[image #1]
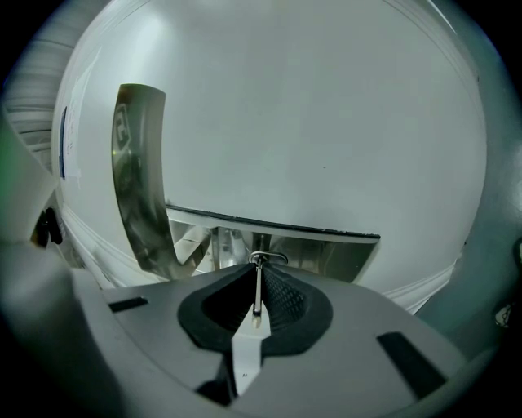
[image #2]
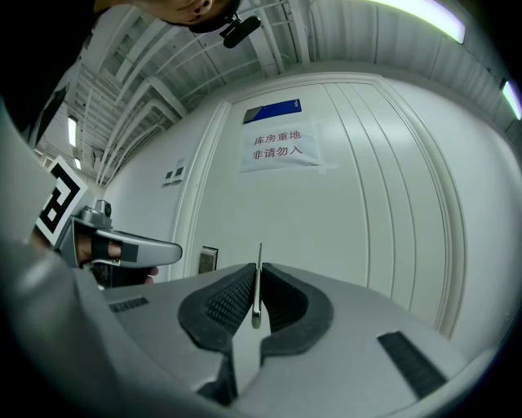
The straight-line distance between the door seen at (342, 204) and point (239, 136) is 50.9 centimetres.
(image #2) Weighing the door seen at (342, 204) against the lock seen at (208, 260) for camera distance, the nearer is the door.
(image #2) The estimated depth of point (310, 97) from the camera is 47.4 centimetres.
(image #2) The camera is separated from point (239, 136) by 52.9 centimetres.
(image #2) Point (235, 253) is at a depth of 35.9 centimetres.
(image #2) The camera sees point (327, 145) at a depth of 36.8 centimetres.
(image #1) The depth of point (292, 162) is 9.6 centimetres.
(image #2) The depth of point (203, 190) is 49.3 centimetres.
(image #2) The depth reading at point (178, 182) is 58.4 centimetres.
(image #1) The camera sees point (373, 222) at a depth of 10.8 centimetres.
